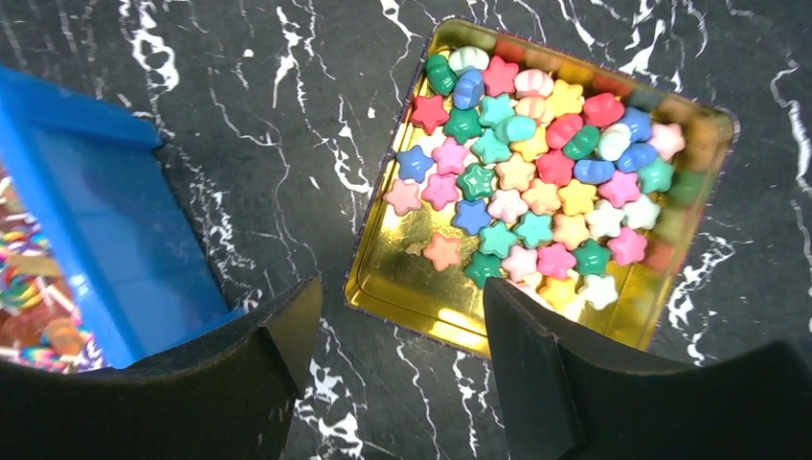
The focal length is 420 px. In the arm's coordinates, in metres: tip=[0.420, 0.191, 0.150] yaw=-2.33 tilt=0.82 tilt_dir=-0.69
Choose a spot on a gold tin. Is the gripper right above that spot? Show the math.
Gold tin: pixel (402, 278)
Spot straight below the gripper: (415, 252)
Error right in the image ≈ -0.008 m
Error up in the image ≈ -0.017 m
Image right, in the arm's axes = (cos(yaw), sin(yaw)) = (cos(-2.33), sin(-2.33)) = (-0.688, -0.725)
Image up, in the arm's axes = (-sin(yaw), cos(yaw)) = (0.725, -0.688)
Move = error right * image right + error up * image up = -0.008 * (-0.688, -0.725) + (-0.017) * (0.725, -0.688) = (-0.007, 0.017) m
New position = tip + move = (0.420, 0.191) + (-0.007, 0.017) = (0.413, 0.208) m
Length of the move = sqrt((-0.007)^2 + 0.017^2) = 0.018 m
Lined up (within 0.02 m)? 0.018 < 0.02, so yes
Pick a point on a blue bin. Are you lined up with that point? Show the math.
Blue bin: pixel (105, 220)
Spot straight below the gripper: (415, 252)
Error right in the image ≈ -0.147 m
Error up in the image ≈ 0.024 m
Image right, in the arm's axes = (cos(yaw), sin(yaw)) = (cos(-2.33), sin(-2.33)) = (-0.688, -0.725)
Image up, in the arm's axes = (-sin(yaw), cos(yaw)) = (0.725, -0.688)
Move = error right * image right + error up * image up = -0.147 * (-0.688, -0.725) + 0.024 * (0.725, -0.688) = (0.119, 0.090) m
New position = tip + move = (0.420, 0.191) + (0.119, 0.090) = (0.539, 0.281) m
Length of the move = sqrt(0.119^2 + 0.090^2) = 0.149 m
Lined up (within 0.02 m)? 0.149 >= 0.02, so no
